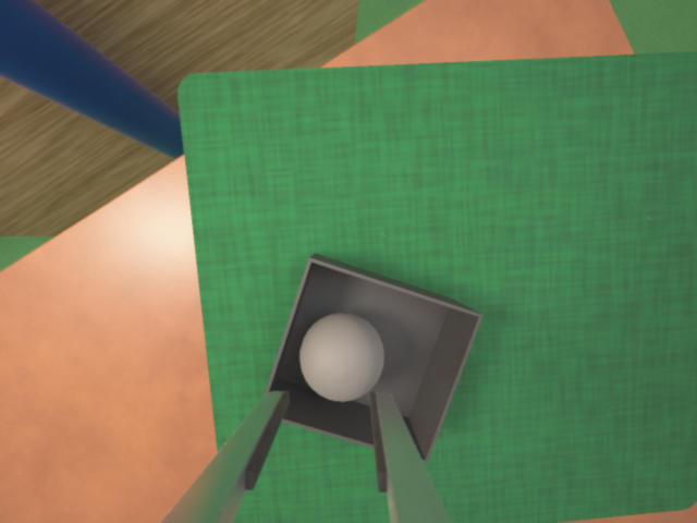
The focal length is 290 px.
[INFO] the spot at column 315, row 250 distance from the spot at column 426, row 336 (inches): 5
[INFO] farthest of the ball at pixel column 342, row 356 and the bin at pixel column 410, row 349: bin
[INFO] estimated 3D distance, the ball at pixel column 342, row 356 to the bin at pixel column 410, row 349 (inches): 4
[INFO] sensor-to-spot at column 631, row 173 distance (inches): 10
